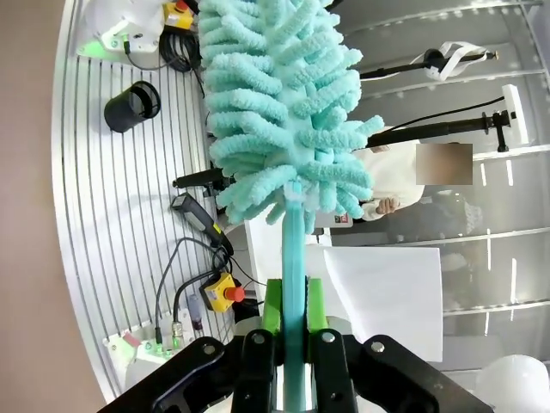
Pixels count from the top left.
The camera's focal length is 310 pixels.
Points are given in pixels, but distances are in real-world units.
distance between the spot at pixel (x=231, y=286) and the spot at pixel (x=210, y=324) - 12 cm
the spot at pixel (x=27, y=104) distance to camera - 31 cm
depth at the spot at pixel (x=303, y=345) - 12 cm
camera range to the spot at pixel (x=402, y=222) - 255 cm
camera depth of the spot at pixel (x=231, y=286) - 80 cm
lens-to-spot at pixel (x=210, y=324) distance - 78 cm
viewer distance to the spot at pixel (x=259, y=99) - 12 cm
